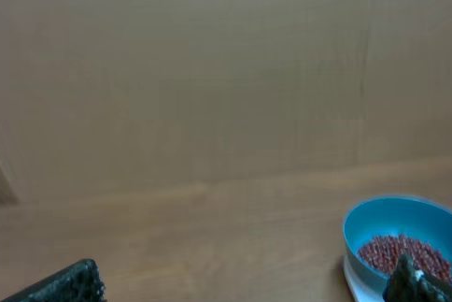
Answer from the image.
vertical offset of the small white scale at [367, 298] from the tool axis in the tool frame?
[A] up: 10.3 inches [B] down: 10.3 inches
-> [B]
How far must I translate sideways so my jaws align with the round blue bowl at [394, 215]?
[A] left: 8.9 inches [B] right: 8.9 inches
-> [B]
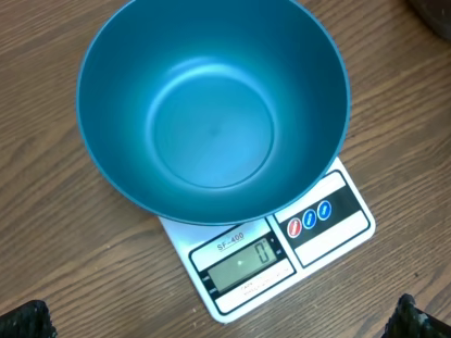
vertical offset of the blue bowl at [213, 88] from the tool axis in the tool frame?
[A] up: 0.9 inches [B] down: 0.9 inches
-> [A]
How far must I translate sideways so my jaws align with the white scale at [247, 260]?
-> Right: 0.7 inches
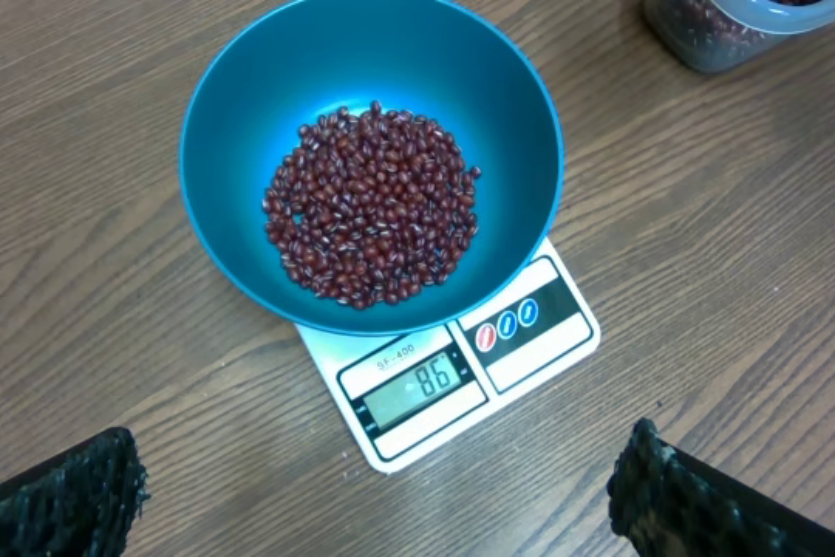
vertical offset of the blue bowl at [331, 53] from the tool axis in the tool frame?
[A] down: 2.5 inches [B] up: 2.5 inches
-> [B]
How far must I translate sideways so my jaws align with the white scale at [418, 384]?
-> Right: 0.7 inches
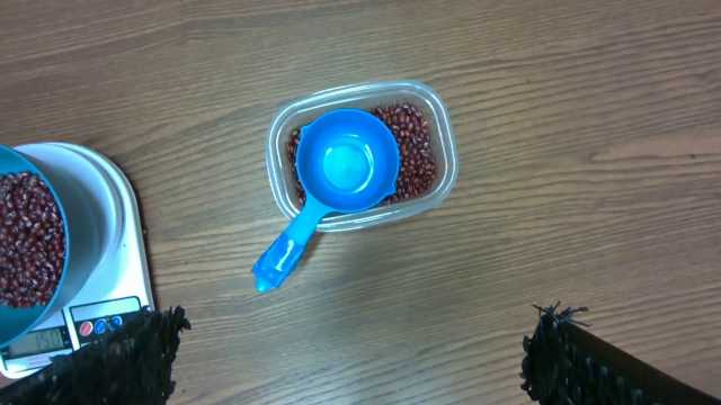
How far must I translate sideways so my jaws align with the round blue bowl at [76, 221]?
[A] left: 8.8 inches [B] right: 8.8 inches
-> [A]
